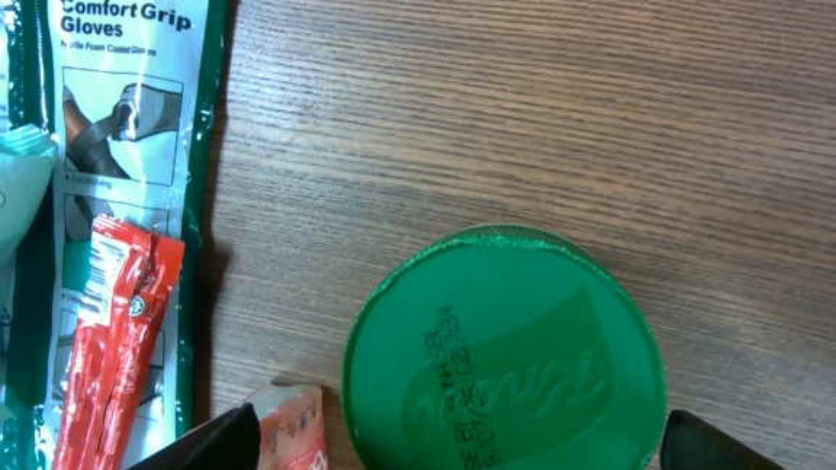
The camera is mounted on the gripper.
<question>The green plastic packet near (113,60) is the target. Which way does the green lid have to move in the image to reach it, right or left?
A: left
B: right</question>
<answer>A: left</answer>
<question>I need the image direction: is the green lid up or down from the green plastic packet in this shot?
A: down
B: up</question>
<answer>A: down</answer>
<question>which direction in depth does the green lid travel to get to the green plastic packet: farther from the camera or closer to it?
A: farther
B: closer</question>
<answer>A: farther</answer>
